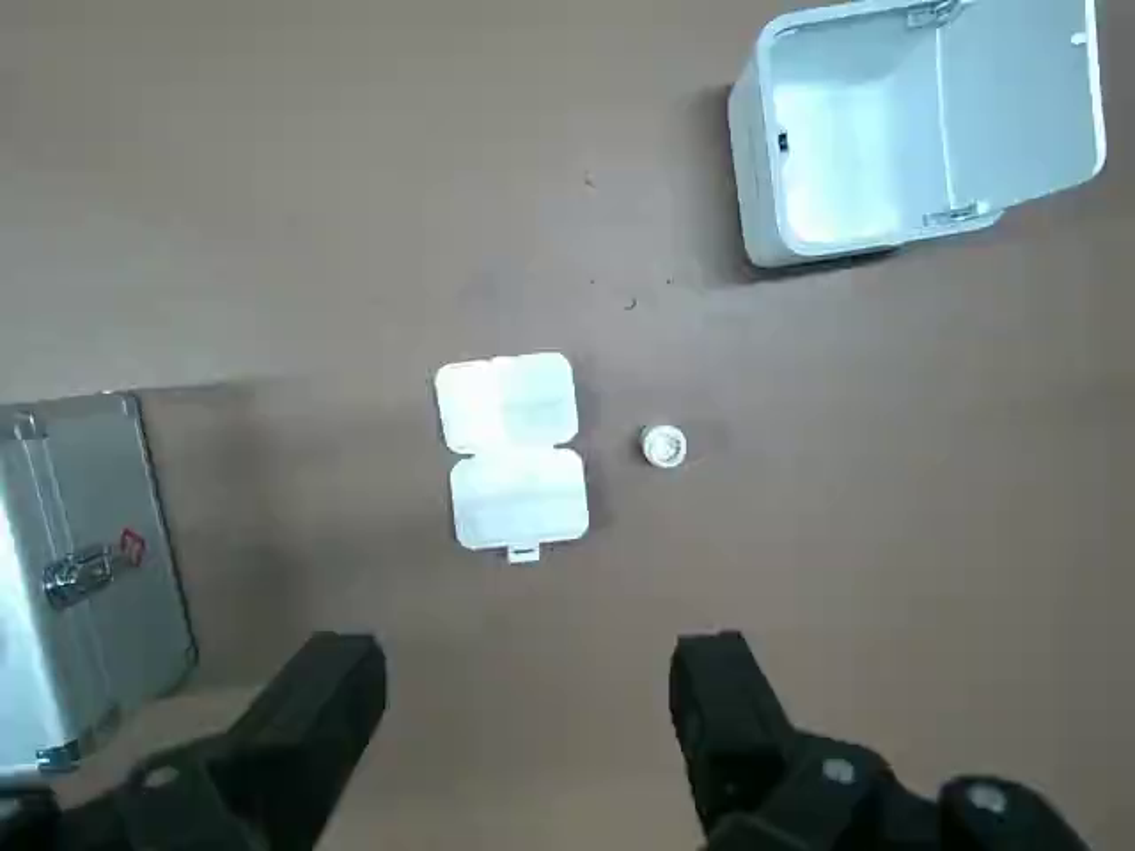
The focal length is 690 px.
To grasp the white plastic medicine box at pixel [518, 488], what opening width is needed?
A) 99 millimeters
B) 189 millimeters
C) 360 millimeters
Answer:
A)
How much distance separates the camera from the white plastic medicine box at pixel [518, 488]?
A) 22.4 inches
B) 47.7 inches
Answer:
A)
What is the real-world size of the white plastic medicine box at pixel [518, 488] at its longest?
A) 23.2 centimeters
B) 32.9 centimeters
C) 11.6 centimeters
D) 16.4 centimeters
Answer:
D)
